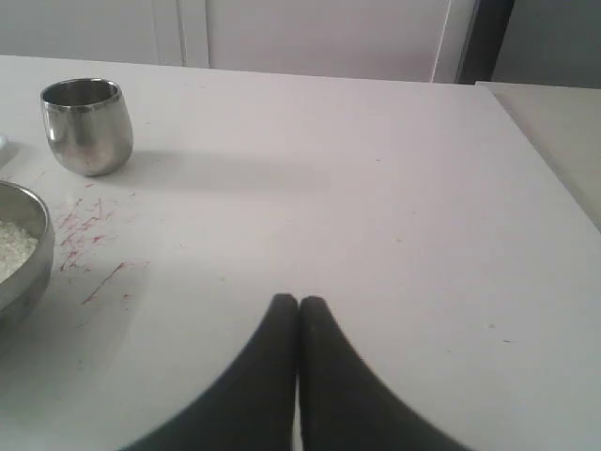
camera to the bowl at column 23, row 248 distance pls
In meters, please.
0.300 meters.
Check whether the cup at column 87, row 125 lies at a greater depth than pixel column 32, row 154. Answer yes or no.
No.
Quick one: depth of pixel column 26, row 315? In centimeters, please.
26.7 centimeters.
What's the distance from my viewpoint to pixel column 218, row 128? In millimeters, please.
553 millimeters.
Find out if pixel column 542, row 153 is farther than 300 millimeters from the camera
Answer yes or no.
Yes.
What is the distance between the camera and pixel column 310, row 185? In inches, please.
18.0 inches.
